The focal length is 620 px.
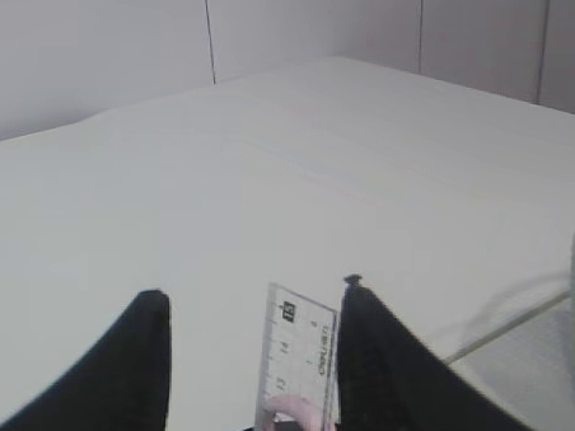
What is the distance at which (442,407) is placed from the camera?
0.082 metres

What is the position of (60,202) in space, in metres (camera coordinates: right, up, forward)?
(-0.208, 0.011, 0.563)

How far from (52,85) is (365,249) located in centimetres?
47.5

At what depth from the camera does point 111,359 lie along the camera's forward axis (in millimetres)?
91

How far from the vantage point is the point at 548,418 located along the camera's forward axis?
1.072 ft

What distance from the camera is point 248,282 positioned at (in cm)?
43.7

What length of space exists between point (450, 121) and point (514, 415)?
16.31 inches

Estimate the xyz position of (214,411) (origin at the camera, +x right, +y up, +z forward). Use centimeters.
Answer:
(-3.9, -10.2, 33.6)

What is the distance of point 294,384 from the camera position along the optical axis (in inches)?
6.48

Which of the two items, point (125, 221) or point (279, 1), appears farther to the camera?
point (279, 1)

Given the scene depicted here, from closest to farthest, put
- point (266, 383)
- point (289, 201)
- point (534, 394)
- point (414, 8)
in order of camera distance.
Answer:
point (266, 383) → point (534, 394) → point (289, 201) → point (414, 8)

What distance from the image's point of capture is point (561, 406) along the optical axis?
13.14 inches

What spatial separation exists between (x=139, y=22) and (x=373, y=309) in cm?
73.6

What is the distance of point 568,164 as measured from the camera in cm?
57.9

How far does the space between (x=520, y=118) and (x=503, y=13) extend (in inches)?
19.99

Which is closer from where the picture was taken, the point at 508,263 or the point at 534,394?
the point at 534,394

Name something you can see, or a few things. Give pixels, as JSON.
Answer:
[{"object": "clear plastic ruler", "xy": [293, 387]}]

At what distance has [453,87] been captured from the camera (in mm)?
790
